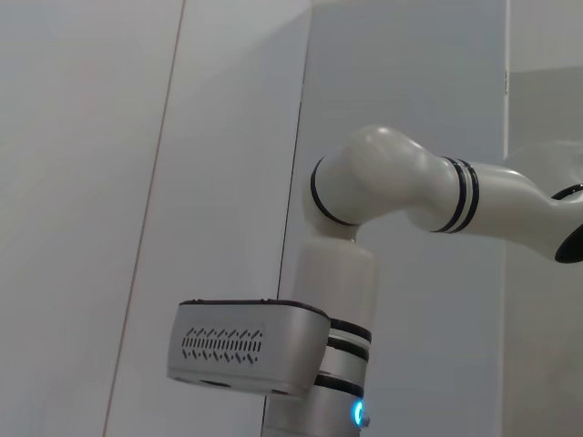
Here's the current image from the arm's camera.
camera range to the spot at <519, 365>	188.0 centimeters
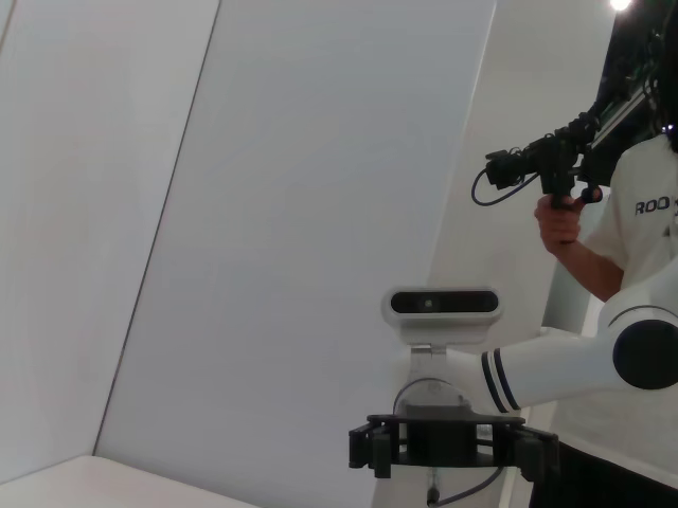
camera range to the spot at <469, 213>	193.4 centimeters
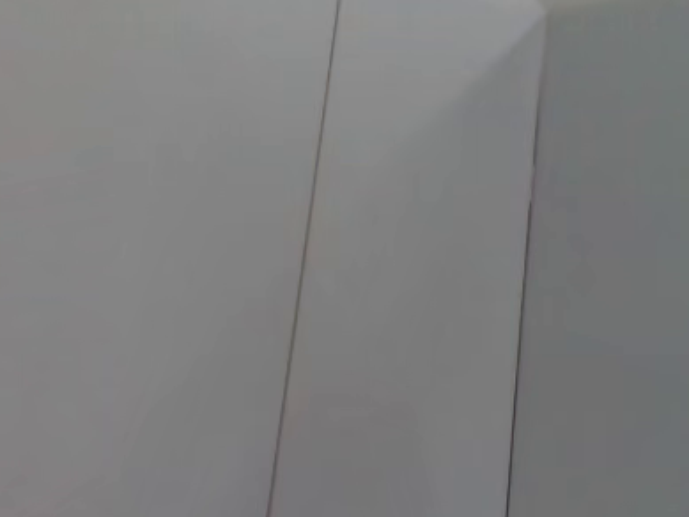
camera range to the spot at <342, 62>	81.5 centimeters
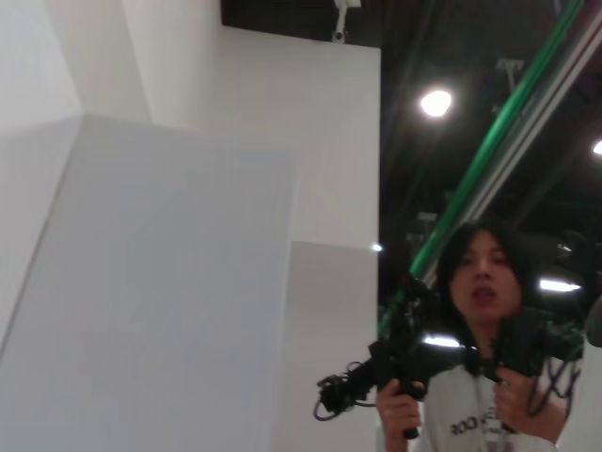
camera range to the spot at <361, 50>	265.0 centimeters
